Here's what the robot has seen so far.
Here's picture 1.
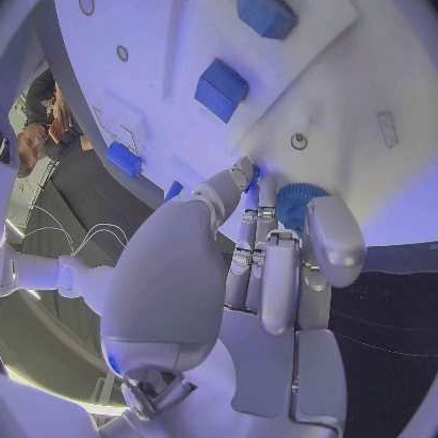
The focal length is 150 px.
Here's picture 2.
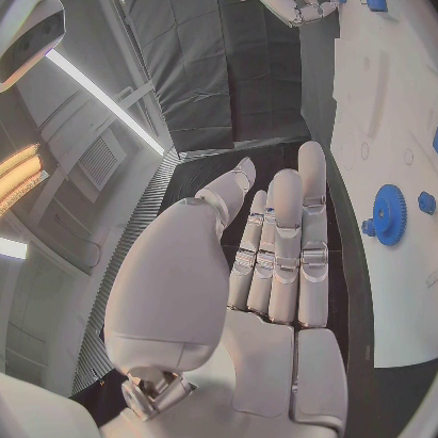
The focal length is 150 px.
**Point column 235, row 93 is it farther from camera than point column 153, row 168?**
nope

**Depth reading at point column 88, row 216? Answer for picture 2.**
131.0 cm

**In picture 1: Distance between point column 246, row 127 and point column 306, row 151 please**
4.1 cm

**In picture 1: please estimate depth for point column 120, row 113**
12.5 cm

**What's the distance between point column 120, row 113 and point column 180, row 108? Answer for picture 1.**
8.7 cm

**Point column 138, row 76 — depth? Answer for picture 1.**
8.9 cm

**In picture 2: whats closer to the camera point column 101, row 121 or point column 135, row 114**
point column 101, row 121

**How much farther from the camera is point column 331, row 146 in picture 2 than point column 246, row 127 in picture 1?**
20.4 cm

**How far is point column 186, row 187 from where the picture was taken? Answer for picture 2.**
125.7 cm

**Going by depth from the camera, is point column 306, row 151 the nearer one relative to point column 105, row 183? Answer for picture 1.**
yep

